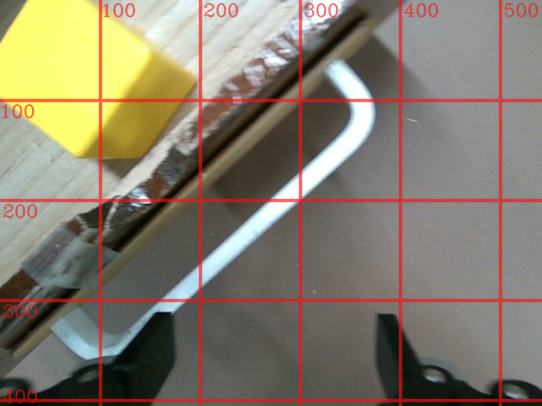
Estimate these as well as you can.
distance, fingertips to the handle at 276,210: 5.1 centimeters
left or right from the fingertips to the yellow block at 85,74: left
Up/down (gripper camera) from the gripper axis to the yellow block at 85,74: up
